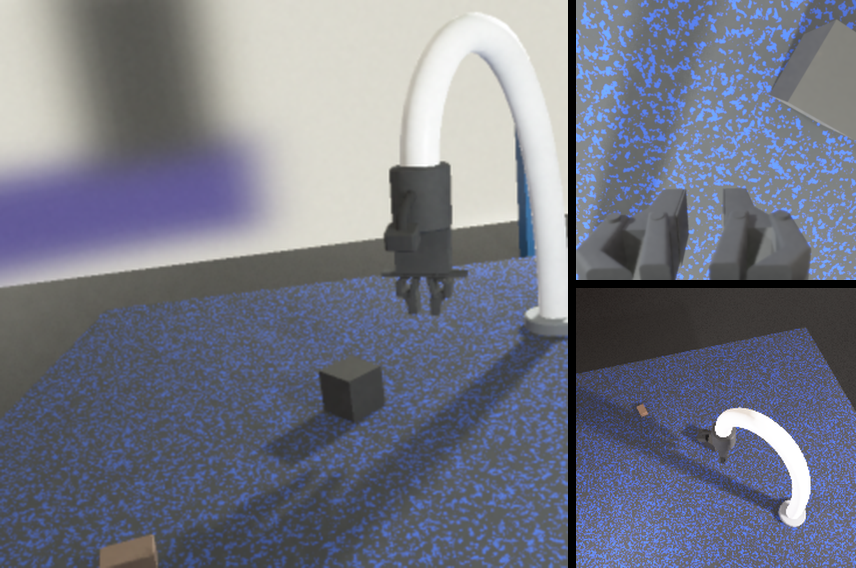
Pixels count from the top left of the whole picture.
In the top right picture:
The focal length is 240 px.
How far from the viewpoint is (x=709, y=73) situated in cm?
20.7

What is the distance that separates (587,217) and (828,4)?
291 millimetres

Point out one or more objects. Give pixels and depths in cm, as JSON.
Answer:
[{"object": "cube", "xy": [837, 78], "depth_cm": 15.3}]

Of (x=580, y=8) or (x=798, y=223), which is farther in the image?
(x=798, y=223)

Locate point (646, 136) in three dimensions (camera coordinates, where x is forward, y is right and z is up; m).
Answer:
(0.222, -0.063, 0.003)

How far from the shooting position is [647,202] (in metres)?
0.239

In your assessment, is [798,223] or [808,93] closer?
[808,93]

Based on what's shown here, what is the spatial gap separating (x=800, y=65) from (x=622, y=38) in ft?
0.466

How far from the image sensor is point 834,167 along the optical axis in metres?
0.230

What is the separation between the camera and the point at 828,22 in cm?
19.6

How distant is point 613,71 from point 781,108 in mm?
147

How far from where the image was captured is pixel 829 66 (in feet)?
0.495

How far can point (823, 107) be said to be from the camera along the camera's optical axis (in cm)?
15.8

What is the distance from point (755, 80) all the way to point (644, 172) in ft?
0.433

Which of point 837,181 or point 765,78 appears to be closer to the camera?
point 765,78

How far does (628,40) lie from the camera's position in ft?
0.659

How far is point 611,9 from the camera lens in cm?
19.5

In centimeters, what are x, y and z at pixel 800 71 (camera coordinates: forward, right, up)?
(16.2, 5.8, 4.7)
